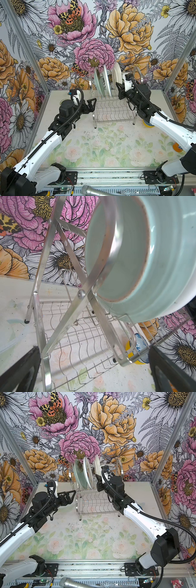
What depth would a depth sensor at the camera report for the point at [7, 303] (inches)? Answer in a sentence.
Answer:
It's roughly 15.0 in from the lens.
In the actual world, the point at [133, 271] is how far from the point at [32, 365] (inches)? Tell me briefly.
Answer:
About 4.9 in, straight-line.
Of the point at [133, 271] and the point at [91, 235], is the latter farther from the camera?
Answer:
Yes
What's the depth to the point at [141, 204] (inches)? Answer in a sentence.
Answer:
I'd say 4.1 in.
Taking depth into account, what's the distance between the point at [91, 235] and the point at [184, 365] (inches)? Tell me briefly.
Answer:
Somewhere around 32.0 in.
Okay, the point at [32, 365] versus the point at [184, 365]: which one's closer to the camera? Tell me briefly.
Answer:
The point at [32, 365], by the look of it.
Estimate how far from the lens the point at [78, 265] is. In inches, please. Answer in a sentence.
Answer:
The point at [78, 265] sits about 5.8 in away.
How far is it from the point at [7, 303] over to the point at [141, 204] (inches)? Tell me briefly.
Answer:
Just about 18.4 in.
